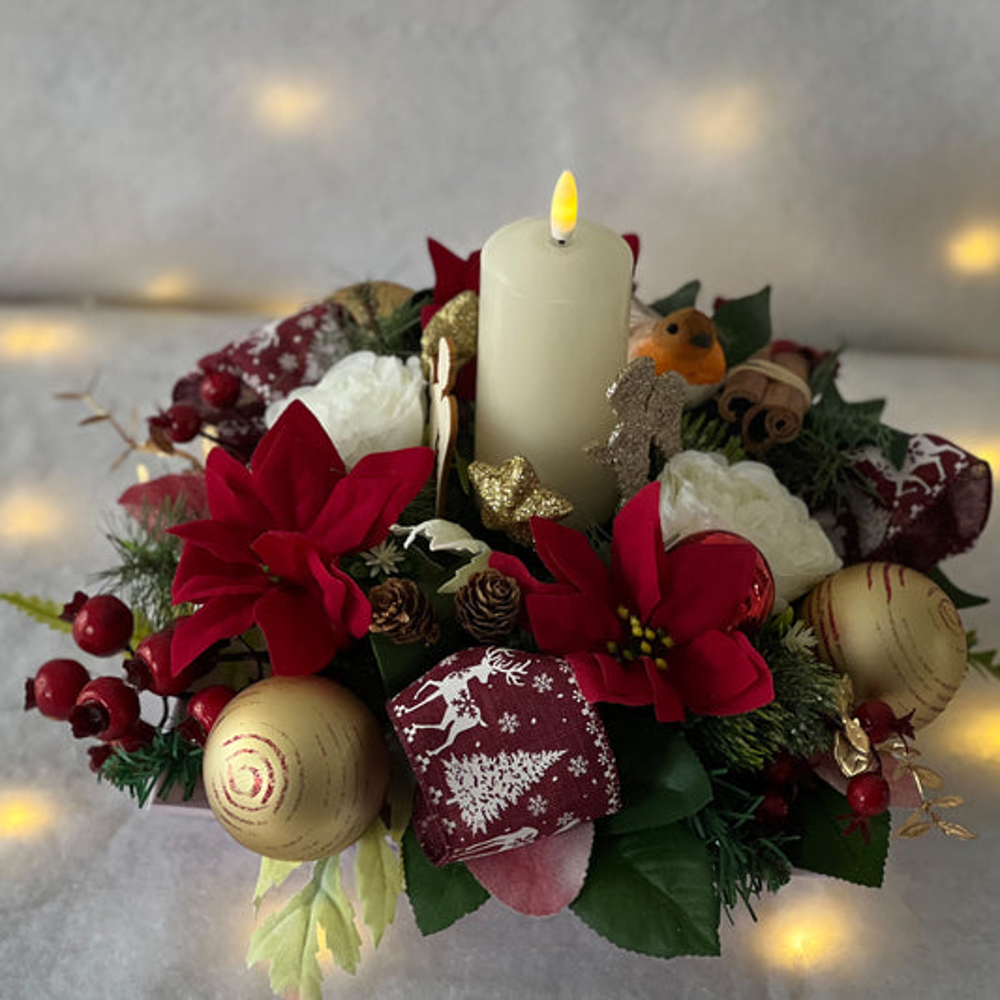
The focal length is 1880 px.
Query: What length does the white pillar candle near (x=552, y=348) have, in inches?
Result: Probably 4.9 in.
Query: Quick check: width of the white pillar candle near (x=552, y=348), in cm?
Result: Around 5.1 cm across.
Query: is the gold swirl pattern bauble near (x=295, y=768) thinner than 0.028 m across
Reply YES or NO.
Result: NO
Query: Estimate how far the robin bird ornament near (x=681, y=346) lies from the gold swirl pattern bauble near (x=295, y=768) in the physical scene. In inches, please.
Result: Somewhere around 8.9 in.
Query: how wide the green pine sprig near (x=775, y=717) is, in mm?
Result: 44 mm or so.
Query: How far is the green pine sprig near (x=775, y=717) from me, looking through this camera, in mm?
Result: The camera is 653 mm from the green pine sprig near (x=775, y=717).
